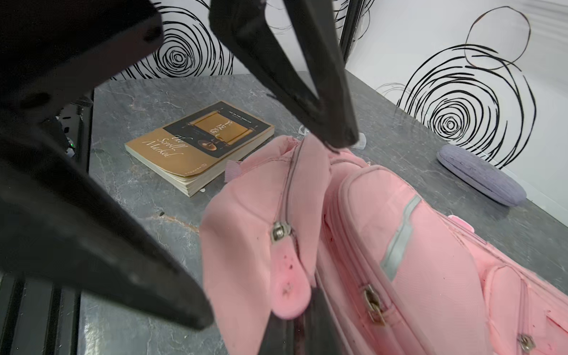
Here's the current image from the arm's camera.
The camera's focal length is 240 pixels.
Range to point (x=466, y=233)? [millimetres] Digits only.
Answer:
303
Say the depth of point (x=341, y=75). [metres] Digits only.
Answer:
0.071
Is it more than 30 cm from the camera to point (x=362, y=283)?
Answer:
nope
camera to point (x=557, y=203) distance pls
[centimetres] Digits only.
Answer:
44.8
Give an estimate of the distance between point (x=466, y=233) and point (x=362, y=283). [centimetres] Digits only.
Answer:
26.2
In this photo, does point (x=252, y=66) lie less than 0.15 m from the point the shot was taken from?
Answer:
yep
